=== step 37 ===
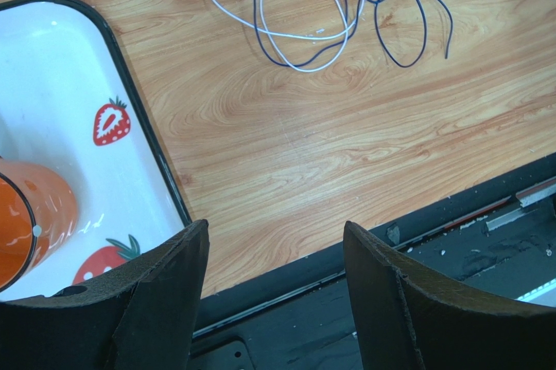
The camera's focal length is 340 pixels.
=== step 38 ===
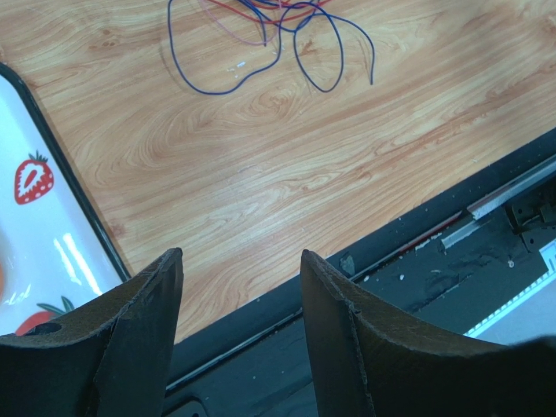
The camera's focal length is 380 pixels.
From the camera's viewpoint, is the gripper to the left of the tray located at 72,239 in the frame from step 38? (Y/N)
N
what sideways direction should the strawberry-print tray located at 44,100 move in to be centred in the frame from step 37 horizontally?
Right
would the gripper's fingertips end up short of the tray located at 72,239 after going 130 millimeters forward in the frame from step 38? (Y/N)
N
